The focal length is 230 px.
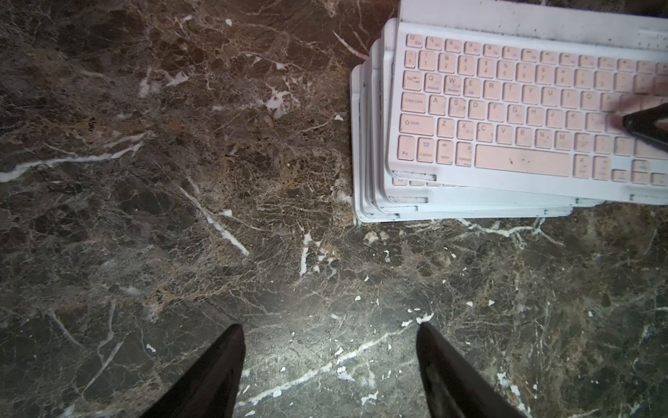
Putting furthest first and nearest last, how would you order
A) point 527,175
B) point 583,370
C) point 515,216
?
point 583,370, point 515,216, point 527,175

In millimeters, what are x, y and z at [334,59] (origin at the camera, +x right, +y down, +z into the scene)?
(6, -145, 252)

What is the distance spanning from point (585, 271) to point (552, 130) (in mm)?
225

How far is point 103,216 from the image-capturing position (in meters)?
0.205

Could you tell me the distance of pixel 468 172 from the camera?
0.640 feet

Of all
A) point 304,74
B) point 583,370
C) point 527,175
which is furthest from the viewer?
point 583,370

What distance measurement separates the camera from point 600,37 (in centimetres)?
21.0

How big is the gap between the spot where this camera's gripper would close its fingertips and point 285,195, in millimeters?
158

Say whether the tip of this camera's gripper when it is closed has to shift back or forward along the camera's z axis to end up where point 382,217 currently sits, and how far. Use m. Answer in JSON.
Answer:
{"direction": "forward", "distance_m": 0.142}

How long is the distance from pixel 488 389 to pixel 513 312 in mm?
291

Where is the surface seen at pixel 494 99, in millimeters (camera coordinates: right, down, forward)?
(143, -83, 202)

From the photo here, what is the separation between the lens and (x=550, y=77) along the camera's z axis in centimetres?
20.6

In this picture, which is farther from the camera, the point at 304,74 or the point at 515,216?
the point at 515,216

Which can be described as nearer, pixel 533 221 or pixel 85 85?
pixel 85 85

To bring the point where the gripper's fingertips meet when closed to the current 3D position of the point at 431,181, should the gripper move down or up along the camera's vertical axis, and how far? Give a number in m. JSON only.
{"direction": "up", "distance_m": 0.068}

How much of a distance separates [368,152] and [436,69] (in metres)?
0.088

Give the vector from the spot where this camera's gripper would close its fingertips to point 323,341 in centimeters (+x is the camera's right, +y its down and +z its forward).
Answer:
(-0.6, 8.0, 14.1)

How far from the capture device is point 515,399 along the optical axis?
0.903 ft

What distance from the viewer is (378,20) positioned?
0.867 ft

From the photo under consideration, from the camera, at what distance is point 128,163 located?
21.1 centimetres

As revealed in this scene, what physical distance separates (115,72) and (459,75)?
0.307 meters

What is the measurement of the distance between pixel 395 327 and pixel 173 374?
0.706 feet

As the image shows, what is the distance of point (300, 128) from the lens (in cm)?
24.2

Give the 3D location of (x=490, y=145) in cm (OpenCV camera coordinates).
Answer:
(13.6, -4.5, 19.7)

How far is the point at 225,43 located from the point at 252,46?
0.025m

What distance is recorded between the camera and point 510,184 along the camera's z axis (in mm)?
196
